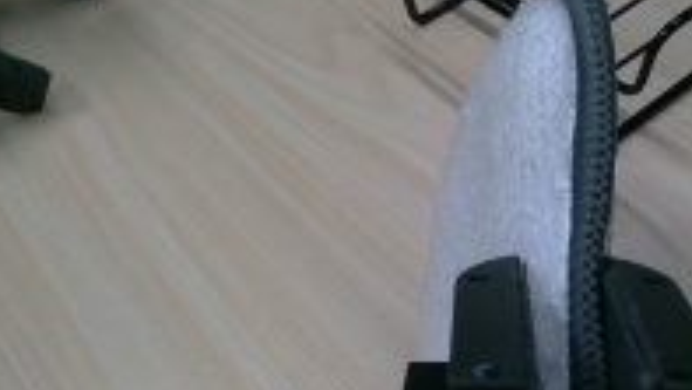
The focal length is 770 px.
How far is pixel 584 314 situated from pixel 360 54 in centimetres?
24.0

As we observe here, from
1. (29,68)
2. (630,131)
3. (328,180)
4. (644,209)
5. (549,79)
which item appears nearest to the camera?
(549,79)

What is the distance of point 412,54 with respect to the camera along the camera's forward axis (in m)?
0.307

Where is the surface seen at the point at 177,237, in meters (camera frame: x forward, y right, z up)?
(0.278, -0.057, -0.015)

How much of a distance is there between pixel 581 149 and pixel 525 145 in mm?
20

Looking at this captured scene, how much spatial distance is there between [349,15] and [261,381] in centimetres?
17.1

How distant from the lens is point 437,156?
268mm

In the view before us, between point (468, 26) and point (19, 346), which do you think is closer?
point (19, 346)

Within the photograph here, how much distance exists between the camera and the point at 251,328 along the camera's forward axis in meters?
0.243

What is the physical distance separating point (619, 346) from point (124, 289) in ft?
0.705

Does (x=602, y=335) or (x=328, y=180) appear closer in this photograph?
(x=602, y=335)

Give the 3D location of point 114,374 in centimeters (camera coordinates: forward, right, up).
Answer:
(24.7, -7.0, -5.6)

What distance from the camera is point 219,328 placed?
247mm

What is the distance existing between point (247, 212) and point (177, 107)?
0.238ft

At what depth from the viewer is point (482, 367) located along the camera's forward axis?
7.5 cm

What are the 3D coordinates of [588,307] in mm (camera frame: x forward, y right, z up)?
(89, 30, -14)

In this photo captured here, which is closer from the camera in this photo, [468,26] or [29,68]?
[468,26]

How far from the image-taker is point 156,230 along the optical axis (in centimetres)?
28.4

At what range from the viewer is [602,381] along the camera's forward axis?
83mm

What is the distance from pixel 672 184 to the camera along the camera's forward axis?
23.1cm

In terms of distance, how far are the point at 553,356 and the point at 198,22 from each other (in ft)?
0.994

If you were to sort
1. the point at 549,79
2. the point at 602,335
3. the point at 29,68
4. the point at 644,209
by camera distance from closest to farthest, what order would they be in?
the point at 602,335 < the point at 549,79 < the point at 644,209 < the point at 29,68

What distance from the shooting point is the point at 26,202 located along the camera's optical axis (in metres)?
0.313
